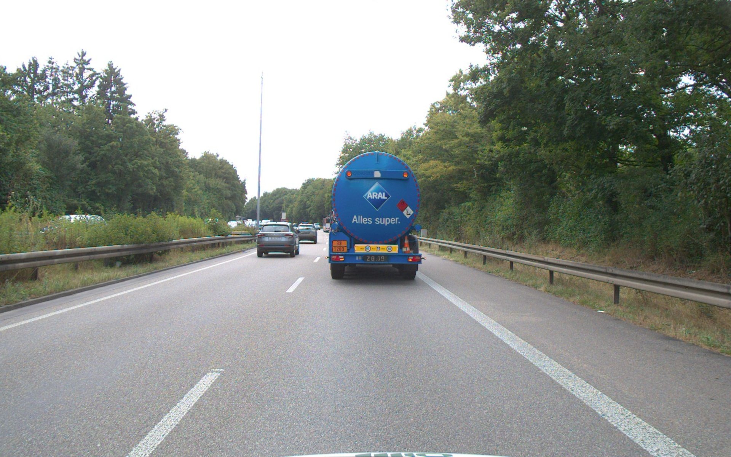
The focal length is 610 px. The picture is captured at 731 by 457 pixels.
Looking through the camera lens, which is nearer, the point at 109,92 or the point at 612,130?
the point at 612,130

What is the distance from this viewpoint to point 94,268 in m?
16.6

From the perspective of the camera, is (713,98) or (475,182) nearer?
(713,98)

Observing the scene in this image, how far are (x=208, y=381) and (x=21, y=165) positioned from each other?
4586cm

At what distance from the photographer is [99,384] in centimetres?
587

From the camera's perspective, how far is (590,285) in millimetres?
15364

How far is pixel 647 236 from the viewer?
1791cm

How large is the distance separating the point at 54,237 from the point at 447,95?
151ft

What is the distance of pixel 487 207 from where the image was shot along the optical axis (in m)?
39.7

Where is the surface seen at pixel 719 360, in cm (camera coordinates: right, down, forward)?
(411, 153, 726)

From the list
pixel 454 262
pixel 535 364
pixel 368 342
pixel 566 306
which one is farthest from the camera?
pixel 454 262

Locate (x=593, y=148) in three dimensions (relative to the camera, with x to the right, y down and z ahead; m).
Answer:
(8.14, -2.65, 22.50)

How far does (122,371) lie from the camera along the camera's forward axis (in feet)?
20.9

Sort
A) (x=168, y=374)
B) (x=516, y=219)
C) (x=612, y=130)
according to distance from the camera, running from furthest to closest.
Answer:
(x=516, y=219)
(x=612, y=130)
(x=168, y=374)

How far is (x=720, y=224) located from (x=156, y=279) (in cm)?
1464

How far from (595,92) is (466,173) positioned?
22404 mm

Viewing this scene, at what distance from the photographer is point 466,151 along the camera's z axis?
135 ft

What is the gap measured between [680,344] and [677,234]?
8.81 m

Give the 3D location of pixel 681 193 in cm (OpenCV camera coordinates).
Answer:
(816, -78, 1620)

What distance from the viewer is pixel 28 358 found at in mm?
6963

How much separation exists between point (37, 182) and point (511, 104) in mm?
40430

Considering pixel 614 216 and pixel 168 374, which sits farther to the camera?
pixel 614 216

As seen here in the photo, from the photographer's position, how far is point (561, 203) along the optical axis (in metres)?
27.3
